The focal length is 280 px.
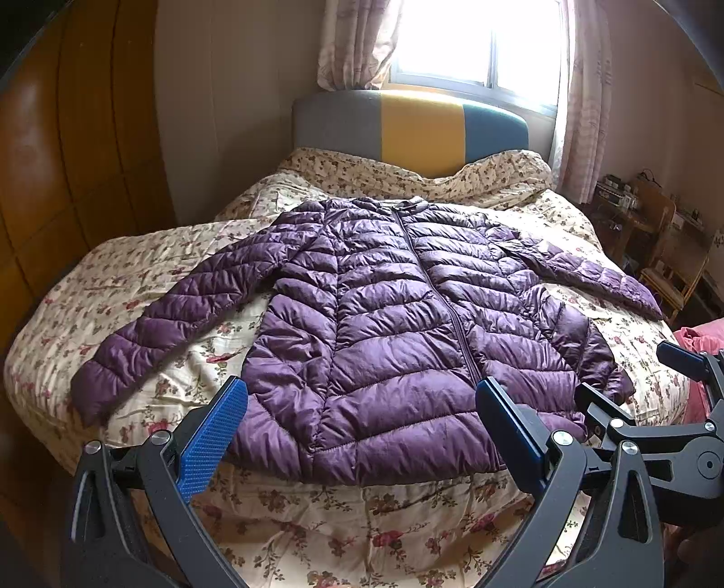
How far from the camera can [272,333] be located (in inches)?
11.58

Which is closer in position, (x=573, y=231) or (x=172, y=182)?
(x=573, y=231)

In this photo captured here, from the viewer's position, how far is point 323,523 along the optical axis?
19.5cm

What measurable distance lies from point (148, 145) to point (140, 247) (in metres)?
1.117

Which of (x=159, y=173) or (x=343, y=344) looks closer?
(x=343, y=344)

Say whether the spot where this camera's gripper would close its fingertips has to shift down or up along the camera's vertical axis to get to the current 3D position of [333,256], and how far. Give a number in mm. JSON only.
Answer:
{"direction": "up", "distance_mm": 108}

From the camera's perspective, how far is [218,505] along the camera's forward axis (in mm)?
190

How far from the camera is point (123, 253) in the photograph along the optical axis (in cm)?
52.8

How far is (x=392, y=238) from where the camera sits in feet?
1.579

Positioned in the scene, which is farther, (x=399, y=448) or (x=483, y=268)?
(x=483, y=268)

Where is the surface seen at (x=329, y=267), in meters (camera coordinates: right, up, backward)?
(-0.046, 0.055, -0.405)

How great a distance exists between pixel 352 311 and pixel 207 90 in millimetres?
1605

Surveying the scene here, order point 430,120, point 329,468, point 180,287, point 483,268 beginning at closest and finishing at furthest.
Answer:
1. point 329,468
2. point 180,287
3. point 483,268
4. point 430,120

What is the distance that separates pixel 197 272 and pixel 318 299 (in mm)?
228

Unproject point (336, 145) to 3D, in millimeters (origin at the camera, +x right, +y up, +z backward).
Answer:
(-103, 653, -1021)

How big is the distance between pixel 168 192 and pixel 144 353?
63.97 inches

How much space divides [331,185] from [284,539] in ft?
3.702

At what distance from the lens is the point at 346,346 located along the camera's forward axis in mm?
291

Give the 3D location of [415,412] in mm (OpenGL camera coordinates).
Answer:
(44, -88, -215)

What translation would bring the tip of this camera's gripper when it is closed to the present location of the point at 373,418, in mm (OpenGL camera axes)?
(9, -57, -83)

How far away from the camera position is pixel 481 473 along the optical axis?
0.659 feet

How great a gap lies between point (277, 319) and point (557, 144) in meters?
1.679

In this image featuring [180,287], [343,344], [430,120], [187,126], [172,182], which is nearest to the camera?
[343,344]

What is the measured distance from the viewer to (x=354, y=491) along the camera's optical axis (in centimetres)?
19.9

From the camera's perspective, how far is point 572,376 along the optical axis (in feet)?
0.810

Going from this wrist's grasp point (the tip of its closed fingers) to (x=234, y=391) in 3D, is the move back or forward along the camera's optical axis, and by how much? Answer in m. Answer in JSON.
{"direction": "back", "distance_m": 0.028}

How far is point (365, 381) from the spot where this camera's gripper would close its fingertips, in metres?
0.124
